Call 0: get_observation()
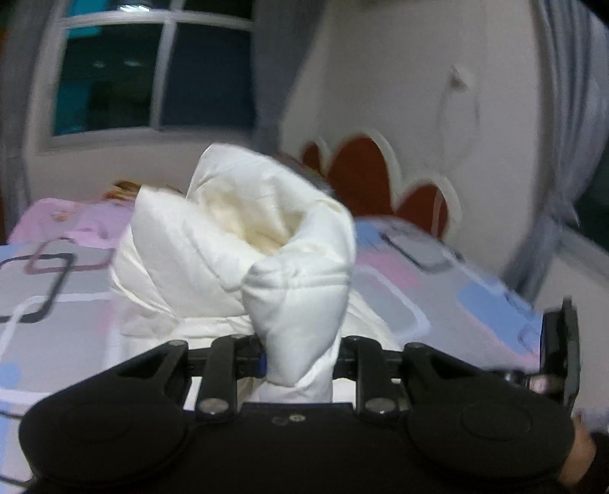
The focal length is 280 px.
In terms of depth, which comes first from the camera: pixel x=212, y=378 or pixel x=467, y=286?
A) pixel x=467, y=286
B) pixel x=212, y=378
B
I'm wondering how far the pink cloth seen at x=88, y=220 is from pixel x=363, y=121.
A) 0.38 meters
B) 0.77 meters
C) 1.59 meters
C
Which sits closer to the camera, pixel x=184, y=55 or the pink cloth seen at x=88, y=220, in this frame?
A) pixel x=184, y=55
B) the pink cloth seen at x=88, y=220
B
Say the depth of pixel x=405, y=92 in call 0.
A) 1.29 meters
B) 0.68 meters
A
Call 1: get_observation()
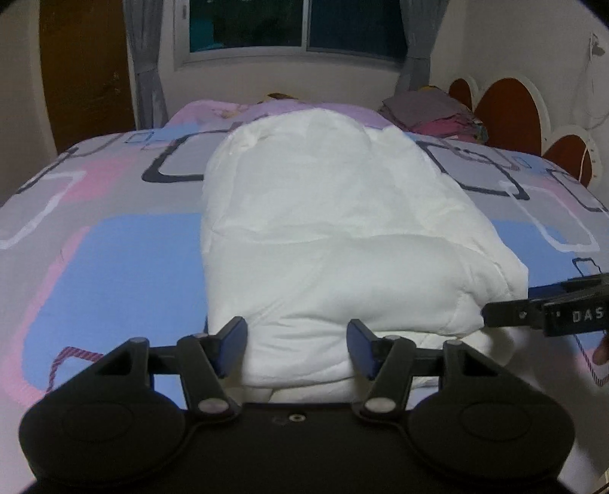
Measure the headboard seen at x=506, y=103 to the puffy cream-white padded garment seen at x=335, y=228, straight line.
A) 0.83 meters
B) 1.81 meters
B
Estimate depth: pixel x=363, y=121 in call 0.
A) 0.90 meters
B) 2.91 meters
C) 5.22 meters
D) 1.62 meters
D
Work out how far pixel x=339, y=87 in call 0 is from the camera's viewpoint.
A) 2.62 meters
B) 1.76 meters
B
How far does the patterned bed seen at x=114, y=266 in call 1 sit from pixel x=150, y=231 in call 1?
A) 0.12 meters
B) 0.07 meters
B
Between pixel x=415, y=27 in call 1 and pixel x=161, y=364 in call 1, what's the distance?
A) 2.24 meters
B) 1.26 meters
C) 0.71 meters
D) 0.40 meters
A
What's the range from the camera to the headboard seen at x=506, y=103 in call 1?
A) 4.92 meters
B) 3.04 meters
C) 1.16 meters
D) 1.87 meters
C
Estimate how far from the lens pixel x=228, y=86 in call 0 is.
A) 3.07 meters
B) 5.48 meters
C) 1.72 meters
C
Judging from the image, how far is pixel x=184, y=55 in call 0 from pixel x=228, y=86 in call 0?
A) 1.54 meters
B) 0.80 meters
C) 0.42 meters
C
